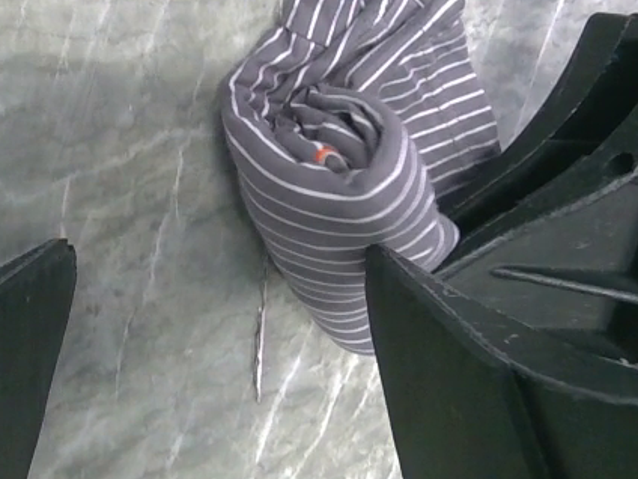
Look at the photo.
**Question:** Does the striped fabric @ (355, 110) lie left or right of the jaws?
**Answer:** Right

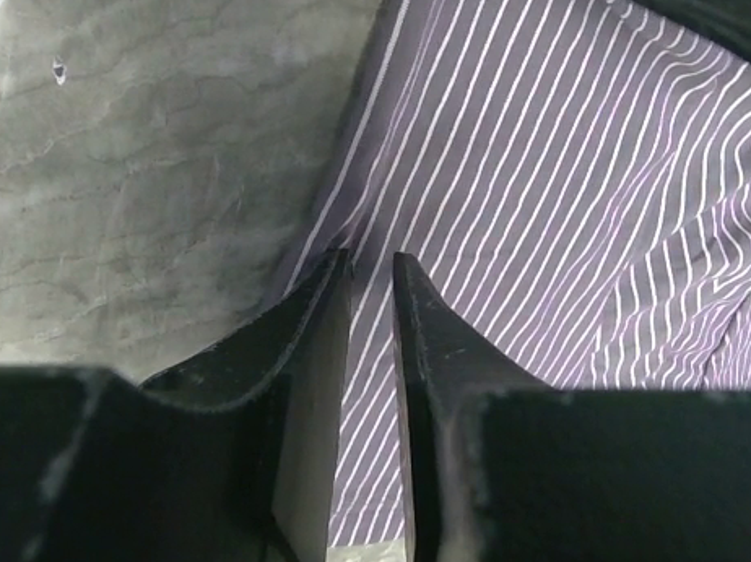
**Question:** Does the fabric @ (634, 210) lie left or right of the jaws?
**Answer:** Right

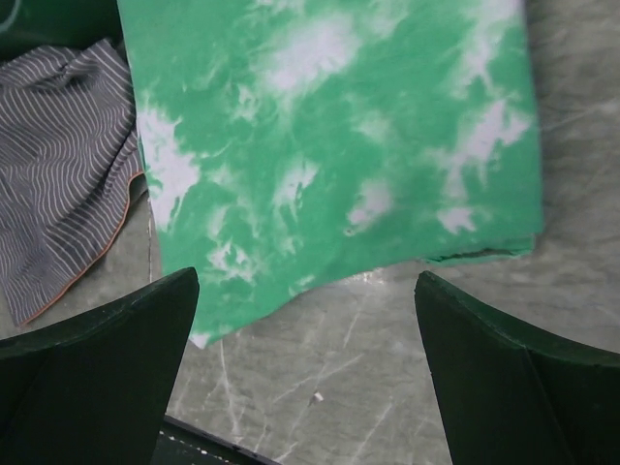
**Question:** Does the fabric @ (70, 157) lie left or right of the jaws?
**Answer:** Left

